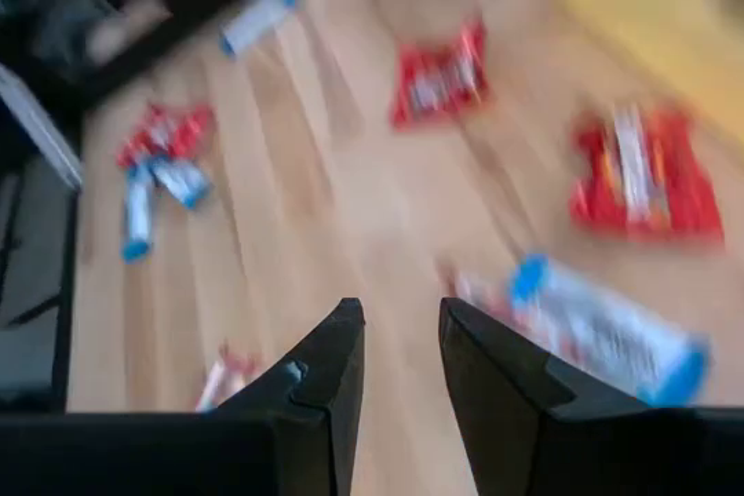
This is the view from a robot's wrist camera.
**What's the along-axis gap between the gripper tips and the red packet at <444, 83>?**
approximately 239 mm

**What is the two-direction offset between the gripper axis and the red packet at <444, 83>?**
right: 41 mm, up: 52 mm

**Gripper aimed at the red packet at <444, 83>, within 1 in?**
nope

